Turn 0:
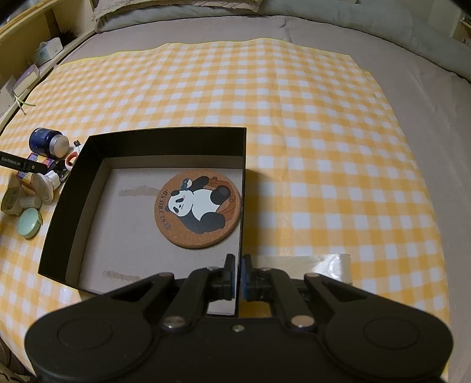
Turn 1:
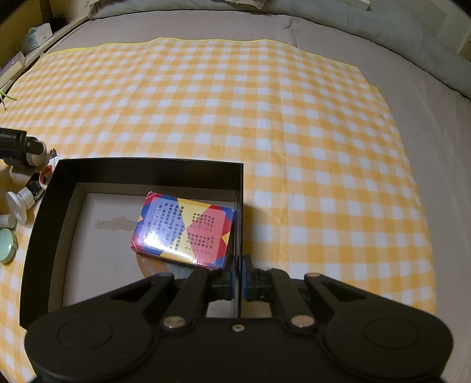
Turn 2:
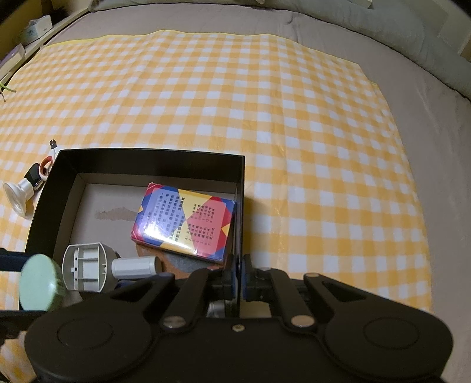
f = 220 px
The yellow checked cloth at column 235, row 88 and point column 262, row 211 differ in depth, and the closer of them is point column 262, row 211.
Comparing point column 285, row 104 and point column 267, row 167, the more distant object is point column 285, row 104.
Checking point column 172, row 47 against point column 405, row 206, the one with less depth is point column 405, row 206.
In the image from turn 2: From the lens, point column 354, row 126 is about 12.6 inches away.
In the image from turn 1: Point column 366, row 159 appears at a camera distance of 11.6 inches.
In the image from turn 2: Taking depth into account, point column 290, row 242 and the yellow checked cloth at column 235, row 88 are 9.9 inches apart.
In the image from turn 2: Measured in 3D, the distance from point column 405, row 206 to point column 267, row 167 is 8.9 inches.
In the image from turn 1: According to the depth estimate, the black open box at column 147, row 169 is 7.4 inches from the camera.
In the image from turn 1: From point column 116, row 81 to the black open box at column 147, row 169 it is 12.2 inches.
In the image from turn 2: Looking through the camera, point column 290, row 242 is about 8.9 inches away.
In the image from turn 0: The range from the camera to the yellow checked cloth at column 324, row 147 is 11.5 inches.
